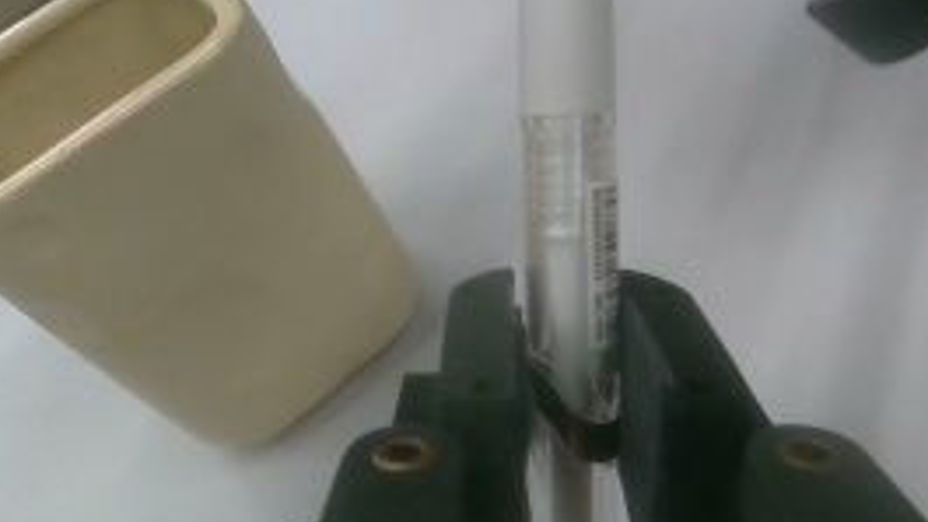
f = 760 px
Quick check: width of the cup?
7.7 cm

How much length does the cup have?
12.6 cm

